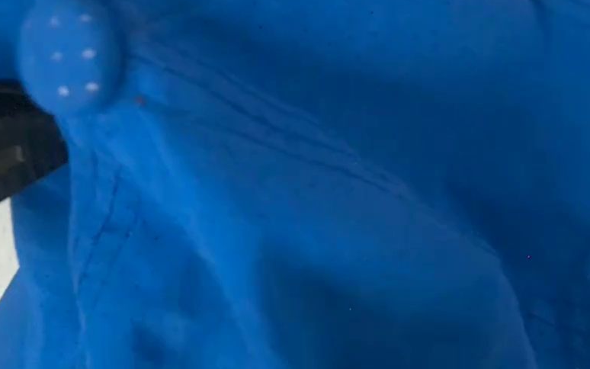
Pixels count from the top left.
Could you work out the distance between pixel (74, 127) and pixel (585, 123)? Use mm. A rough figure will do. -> 122 millimetres
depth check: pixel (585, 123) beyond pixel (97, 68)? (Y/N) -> Y
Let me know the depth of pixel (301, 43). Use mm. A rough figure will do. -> 92 millimetres
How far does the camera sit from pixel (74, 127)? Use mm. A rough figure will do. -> 84 millimetres
